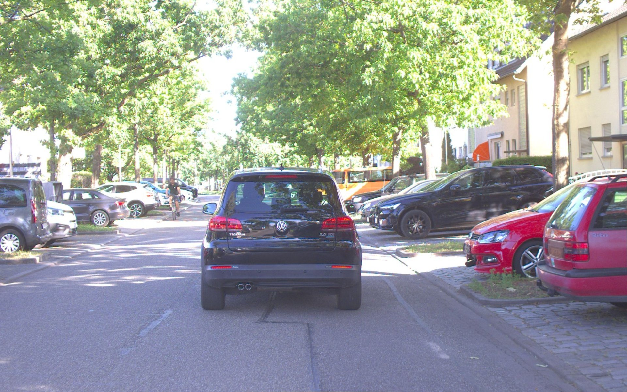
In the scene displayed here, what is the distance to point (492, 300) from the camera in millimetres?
13845

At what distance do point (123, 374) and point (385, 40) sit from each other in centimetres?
2988

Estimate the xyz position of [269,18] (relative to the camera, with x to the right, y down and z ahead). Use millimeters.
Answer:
(-1883, -7820, 50768)

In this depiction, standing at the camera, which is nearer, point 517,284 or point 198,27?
point 517,284

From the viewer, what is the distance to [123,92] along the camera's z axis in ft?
140

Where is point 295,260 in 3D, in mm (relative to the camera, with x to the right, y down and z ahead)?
(-170, 721, 11834)

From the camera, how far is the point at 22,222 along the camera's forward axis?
25.4 metres

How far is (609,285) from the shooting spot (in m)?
10.8

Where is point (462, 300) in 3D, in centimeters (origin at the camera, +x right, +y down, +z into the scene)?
(200, 141, 1476)

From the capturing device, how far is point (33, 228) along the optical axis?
25439mm

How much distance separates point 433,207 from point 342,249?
50.6 ft

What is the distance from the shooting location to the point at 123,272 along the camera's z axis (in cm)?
2076

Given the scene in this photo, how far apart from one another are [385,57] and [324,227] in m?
29.0

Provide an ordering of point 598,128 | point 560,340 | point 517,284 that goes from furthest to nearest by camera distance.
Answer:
point 598,128
point 517,284
point 560,340

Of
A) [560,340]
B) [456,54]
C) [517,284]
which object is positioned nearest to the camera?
[560,340]

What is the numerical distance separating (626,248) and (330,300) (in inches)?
131

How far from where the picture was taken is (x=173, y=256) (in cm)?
2413

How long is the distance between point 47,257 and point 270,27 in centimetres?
2083

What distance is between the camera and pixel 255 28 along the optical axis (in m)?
50.2

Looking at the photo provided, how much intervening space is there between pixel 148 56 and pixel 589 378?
37092 millimetres

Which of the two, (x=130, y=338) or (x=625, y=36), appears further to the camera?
(x=625, y=36)

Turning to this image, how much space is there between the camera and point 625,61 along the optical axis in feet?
146

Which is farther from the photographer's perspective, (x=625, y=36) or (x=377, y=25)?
(x=625, y=36)
